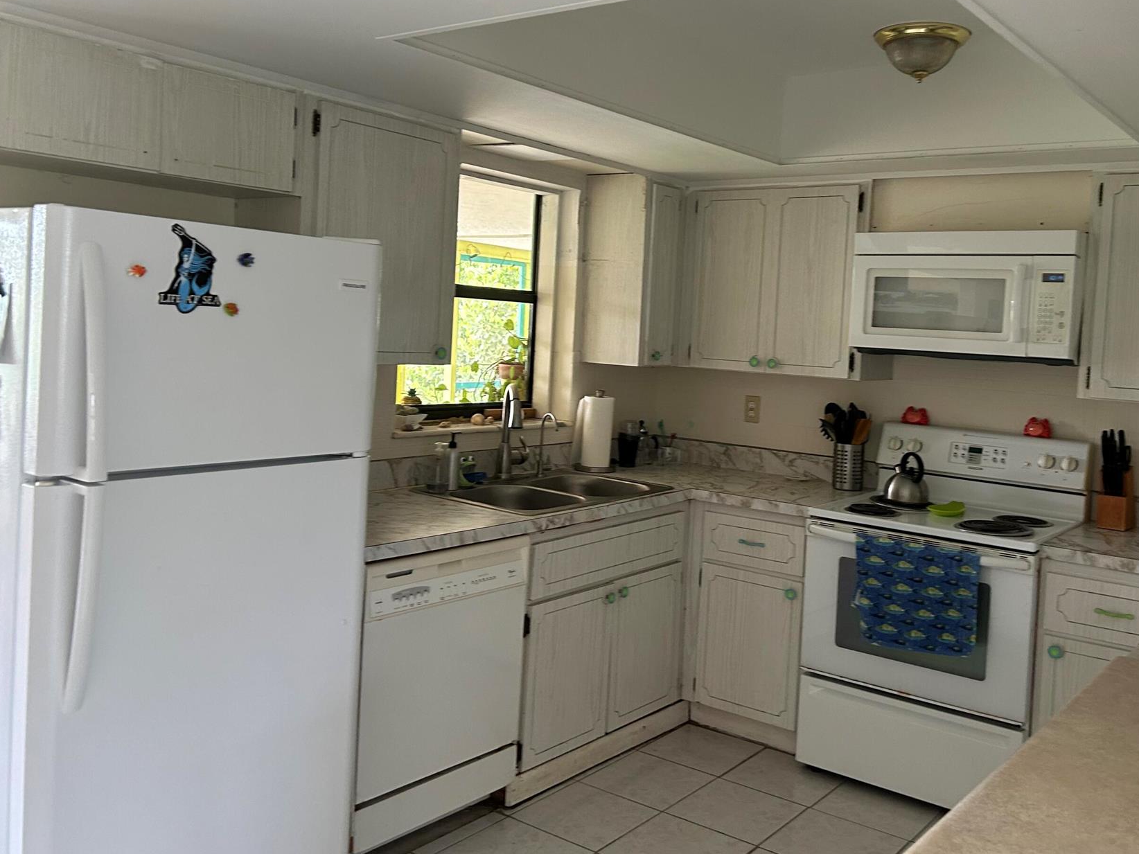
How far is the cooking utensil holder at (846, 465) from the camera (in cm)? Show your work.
Edge pixels: (848, 443), (848, 492)
Actual span ≈ 18.7 cm
Span in pixels = 492 − 443 = 49 px
Focal length ≈ 1070 px
Distance from the camera = focal length × actual span ÷ span in pixels = 1070 × 18.7 ÷ 49 = 408.3 cm
